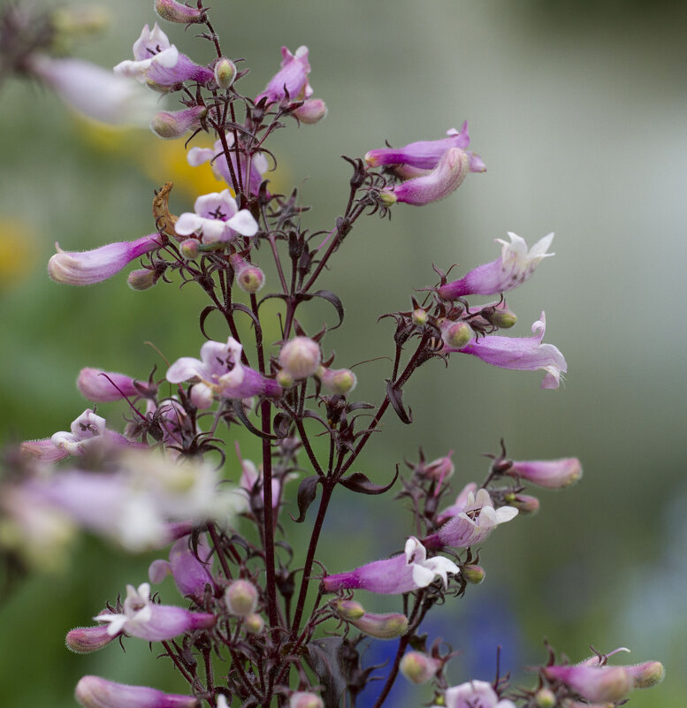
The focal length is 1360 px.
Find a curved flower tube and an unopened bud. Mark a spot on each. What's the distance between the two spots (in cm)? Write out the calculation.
Curved flower tube: at (394, 573), depth: about 27.5 cm
Unopened bud: at (177, 122), depth: about 28.5 cm
Difference across the image: about 10.3 cm
Depth difference = 28.5 - 27.5 = 1.0 cm
Distance = sqrt(difference across the image^2 + depth difference^2) = sqrt(10.3^2 + 1.0^2) = 10.3 cm
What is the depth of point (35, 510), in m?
0.203
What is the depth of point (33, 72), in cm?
23.4
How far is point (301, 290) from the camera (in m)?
0.291
